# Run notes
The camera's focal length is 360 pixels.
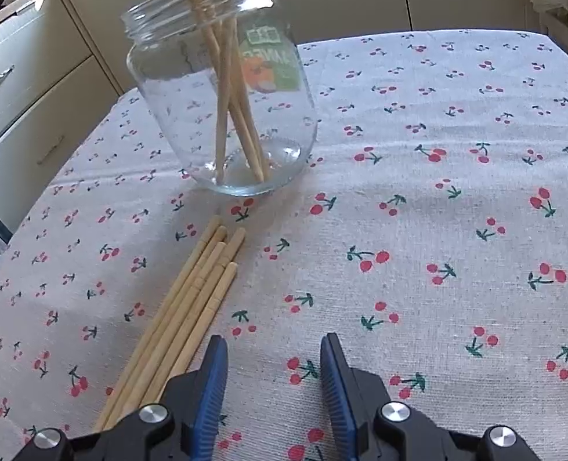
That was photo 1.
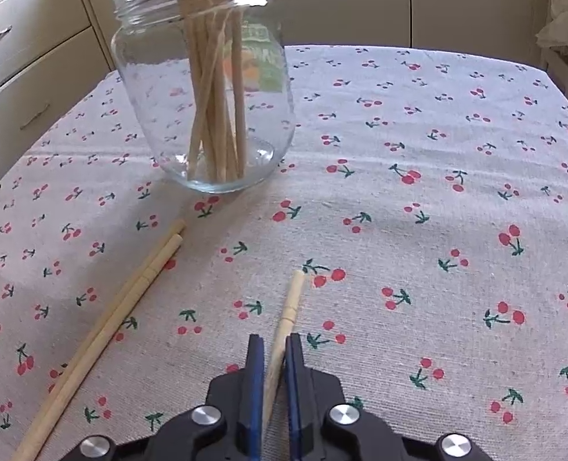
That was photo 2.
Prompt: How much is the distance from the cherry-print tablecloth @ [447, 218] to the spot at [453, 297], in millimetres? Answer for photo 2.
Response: 43mm

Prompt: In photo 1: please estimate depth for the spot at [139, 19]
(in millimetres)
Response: 134mm

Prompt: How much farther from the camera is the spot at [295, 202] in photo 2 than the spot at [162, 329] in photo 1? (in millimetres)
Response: 27mm

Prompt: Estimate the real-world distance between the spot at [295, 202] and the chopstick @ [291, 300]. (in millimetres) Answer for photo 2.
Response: 57mm

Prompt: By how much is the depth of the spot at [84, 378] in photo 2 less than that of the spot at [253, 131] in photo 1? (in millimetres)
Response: 49mm

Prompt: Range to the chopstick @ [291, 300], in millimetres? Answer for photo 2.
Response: 143mm

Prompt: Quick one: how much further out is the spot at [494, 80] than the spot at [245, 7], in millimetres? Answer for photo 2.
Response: 117mm

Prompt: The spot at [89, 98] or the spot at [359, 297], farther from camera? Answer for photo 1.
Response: the spot at [89, 98]

